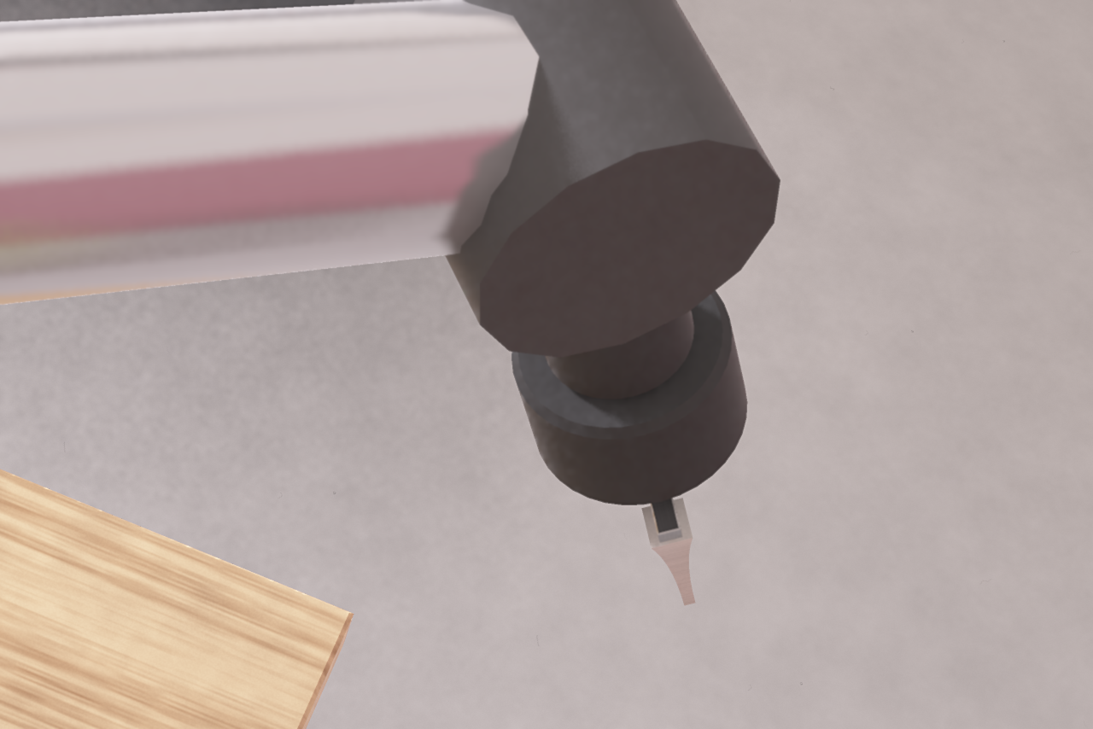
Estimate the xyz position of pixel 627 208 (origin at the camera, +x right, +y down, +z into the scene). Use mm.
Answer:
(24, -46, 907)

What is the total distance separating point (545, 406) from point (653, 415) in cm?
3.8

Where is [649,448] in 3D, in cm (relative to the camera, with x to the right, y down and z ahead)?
(3.5, 2.9, 104.1)

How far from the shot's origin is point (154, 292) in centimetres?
238.1

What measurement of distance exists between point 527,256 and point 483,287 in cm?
1.6

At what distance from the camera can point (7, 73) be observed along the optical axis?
80.6cm

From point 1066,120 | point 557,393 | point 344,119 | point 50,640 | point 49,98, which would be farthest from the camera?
point 1066,120

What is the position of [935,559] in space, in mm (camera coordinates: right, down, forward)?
(307, 154, 2403)

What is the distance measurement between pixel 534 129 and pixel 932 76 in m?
1.886

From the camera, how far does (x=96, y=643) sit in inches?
50.09

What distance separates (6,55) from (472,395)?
1589mm

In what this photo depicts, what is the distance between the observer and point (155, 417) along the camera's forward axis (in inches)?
90.87

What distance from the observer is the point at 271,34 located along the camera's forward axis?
0.862m

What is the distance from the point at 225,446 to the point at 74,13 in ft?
1.477

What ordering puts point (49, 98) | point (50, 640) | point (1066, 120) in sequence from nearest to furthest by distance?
point (49, 98)
point (50, 640)
point (1066, 120)

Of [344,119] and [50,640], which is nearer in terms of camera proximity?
[344,119]

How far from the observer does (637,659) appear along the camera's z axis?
2.278 metres

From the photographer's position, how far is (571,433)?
40.92 inches

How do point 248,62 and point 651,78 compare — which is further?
point 651,78

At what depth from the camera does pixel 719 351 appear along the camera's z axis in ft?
3.426

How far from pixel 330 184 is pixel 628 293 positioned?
0.414 feet

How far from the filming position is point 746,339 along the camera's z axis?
2.496 metres
